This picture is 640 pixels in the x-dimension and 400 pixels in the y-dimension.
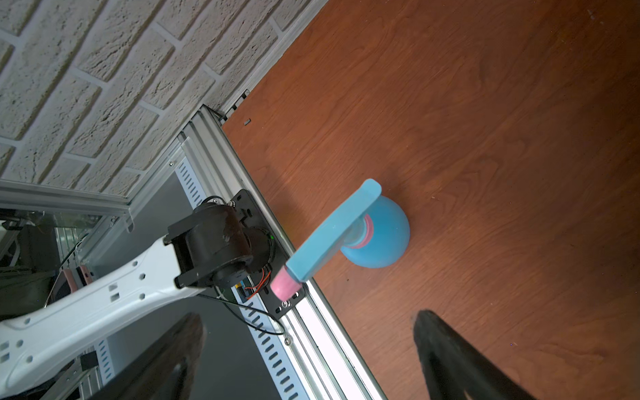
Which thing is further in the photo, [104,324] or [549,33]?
[549,33]

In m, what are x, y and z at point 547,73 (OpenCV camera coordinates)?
(0.261, -0.136, 0.272)

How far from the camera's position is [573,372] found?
23.7 centimetres

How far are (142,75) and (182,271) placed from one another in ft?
1.14

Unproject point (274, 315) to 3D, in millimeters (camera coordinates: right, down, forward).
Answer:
(-70, 162, 346)

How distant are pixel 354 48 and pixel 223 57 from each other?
25.9cm

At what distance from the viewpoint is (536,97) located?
0.27 m

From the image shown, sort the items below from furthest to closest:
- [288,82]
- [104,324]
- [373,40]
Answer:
[288,82], [373,40], [104,324]

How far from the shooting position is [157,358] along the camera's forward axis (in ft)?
0.23

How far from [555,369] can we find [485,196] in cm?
16.9

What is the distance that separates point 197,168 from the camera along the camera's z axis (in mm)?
450

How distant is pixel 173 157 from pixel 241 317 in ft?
1.13

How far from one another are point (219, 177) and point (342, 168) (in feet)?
0.79

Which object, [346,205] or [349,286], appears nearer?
[346,205]

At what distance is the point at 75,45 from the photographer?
30.2 centimetres

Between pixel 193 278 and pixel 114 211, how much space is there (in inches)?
17.42

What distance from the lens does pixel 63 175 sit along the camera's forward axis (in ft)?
1.34

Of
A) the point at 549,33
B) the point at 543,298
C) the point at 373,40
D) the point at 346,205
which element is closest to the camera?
the point at 346,205

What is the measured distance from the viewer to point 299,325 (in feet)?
1.10

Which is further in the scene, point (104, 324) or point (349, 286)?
point (349, 286)

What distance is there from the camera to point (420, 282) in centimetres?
29.1

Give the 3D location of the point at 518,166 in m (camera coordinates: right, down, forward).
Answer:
(0.226, -0.036, 0.271)

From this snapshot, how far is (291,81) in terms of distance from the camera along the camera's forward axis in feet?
1.30
